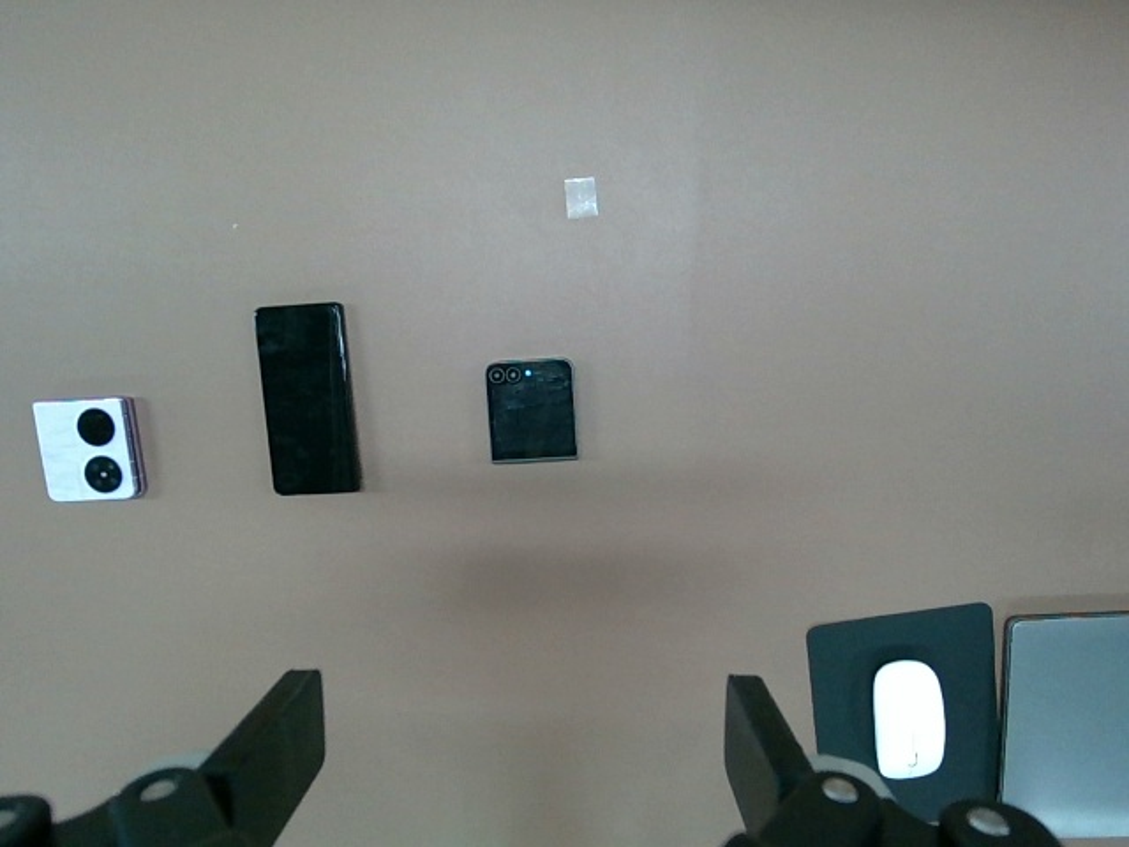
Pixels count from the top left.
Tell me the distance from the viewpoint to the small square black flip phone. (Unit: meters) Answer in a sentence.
The distance from the camera to the small square black flip phone comes out to 0.565 meters.

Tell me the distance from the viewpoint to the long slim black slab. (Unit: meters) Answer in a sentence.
The distance from the camera to the long slim black slab comes out to 0.564 meters.

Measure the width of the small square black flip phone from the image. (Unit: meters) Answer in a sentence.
The physical width of the small square black flip phone comes out to 0.070 meters.

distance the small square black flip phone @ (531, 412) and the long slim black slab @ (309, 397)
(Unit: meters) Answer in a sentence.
Going straight from the small square black flip phone to the long slim black slab covers 0.184 meters.

